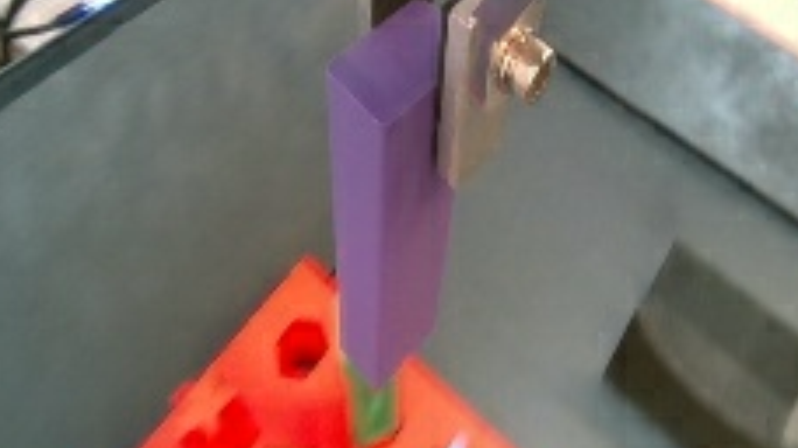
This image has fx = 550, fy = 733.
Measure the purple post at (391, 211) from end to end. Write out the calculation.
Actual size ≈ 10.2 cm
Edge pixels: (384, 24), (398, 363)
Apparent size = √((398 − 384)² + (363 − 24)²) = 339 px
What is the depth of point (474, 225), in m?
0.51
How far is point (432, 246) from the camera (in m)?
0.18
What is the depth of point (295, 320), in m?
0.40
